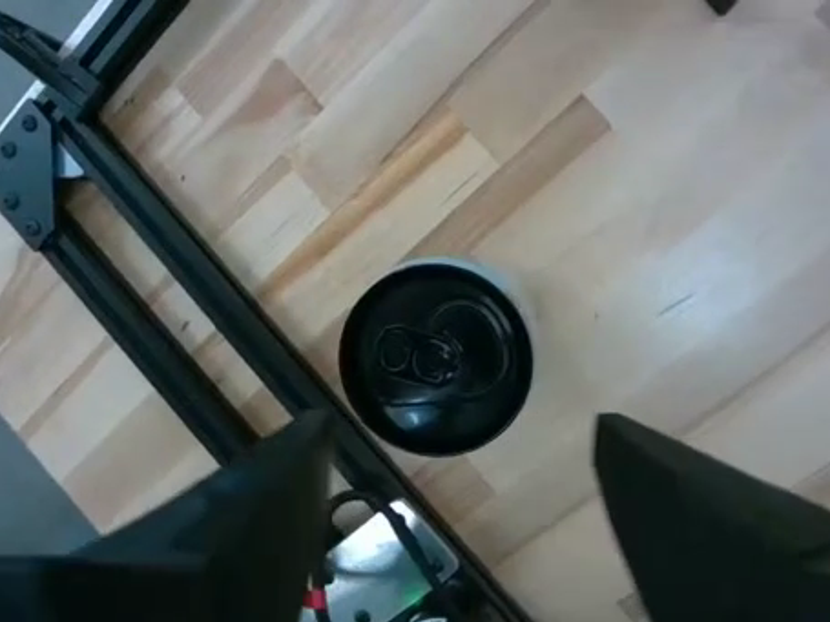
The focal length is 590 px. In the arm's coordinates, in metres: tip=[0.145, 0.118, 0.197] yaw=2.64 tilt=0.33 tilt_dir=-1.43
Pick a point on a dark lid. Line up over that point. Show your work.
Dark lid: pixel (436, 358)
Going straight down, the gripper lands at: (487, 386)
Gap right in the image ≈ -0.013 m
Gap up in the image ≈ 0.008 m
Image right, in the arm's axes = (cos(yaw), sin(yaw)) = (cos(2.64), sin(2.64)) = (-0.877, 0.481)
Image up, in the arm's axes = (-sin(yaw), cos(yaw)) = (-0.481, -0.877)
Move = gap right * image right + gap up * image up = -0.013 * (-0.877, 0.481) + 0.008 * (-0.481, -0.877) = (0.008, -0.013) m
Goal = tip + move = (0.145, 0.118) + (0.008, -0.013) = (0.153, 0.105) m
Distance to move = sqrt(0.008^2 + (-0.013)^2) = 0.015 m
Lined up before moving (within 0.02 m)? 0.015 < 0.02, so yes
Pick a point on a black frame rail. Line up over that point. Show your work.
Black frame rail: pixel (201, 278)
Going straight down, the gripper lands at: (487, 386)
Gap right in the image ≈ -0.167 m
Gap up in the image ≈ 0.030 m
Image right, in the arm's axes = (cos(yaw), sin(yaw)) = (cos(2.64), sin(2.64)) = (-0.877, 0.481)
Image up, in the arm's axes = (-sin(yaw), cos(yaw)) = (-0.481, -0.877)
Move = gap right * image right + gap up * image up = -0.167 * (-0.877, 0.481) + 0.030 * (-0.481, -0.877) = (0.132, -0.107) m
Goal = tip + move = (0.145, 0.118) + (0.132, -0.107) = (0.277, 0.011) m
Distance to move = sqrt(0.132^2 + (-0.107)^2) = 0.170 m
Lined up before moving (within 0.02 m)? 0.170 >= 0.02, so no
